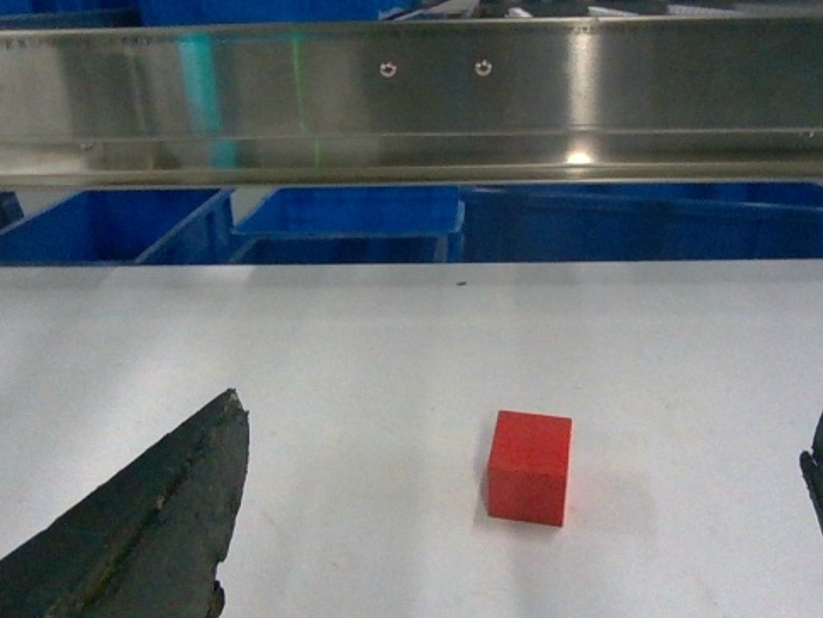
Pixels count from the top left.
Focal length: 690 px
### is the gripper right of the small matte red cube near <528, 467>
No

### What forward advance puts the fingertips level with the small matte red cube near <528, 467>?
141 mm

